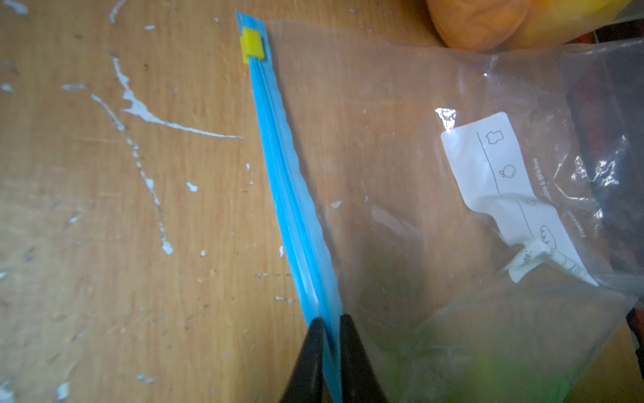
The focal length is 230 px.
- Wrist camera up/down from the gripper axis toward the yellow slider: up
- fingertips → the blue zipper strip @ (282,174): 0.068 m
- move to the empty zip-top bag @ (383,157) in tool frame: right by 0.035 m, up by 0.048 m, forward by 0.074 m
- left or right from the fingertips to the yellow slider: left
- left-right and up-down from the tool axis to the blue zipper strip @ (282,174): left by 0.022 m, up by 0.049 m
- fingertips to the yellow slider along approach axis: 0.076 m
